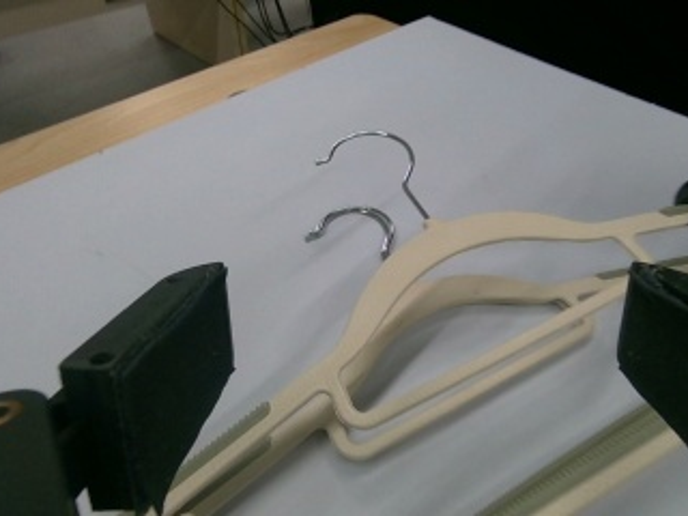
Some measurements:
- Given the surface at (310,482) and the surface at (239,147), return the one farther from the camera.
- the surface at (239,147)
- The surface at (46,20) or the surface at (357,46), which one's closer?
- the surface at (357,46)
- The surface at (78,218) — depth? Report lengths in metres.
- around 0.312m
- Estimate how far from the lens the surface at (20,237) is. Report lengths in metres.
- around 0.300m
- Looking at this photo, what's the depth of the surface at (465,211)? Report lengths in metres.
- around 0.317m
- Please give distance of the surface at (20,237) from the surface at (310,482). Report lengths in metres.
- around 0.236m
